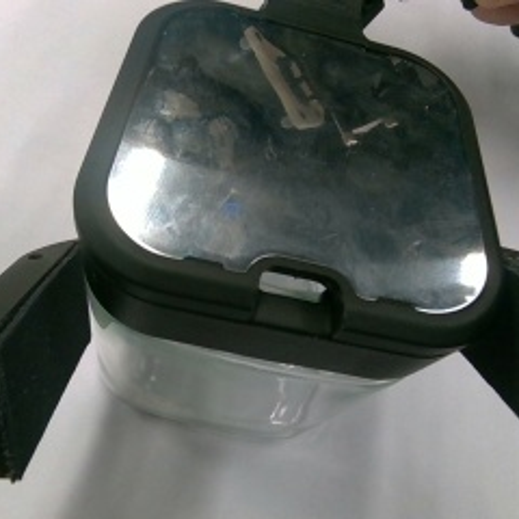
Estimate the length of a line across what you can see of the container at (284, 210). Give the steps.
True span ~ 6.7 cm
Opposite edges: (79, 181), (498, 286)
Apparent span = sqrt((498 - 79)**2 + (286 - 181)**2) = 432 px
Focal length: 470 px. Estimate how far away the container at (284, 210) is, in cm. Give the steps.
Depth = focal length * true span / apparent span = 470 * 6.7 / 432 = 7.3 cm
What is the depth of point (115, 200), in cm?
7.3
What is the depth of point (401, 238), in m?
0.082
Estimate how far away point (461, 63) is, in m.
0.270
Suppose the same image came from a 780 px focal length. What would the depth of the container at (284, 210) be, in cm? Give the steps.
Depth = focal length * true span / apparent span = 780 * 6.7 / 432 = 12.1 cm
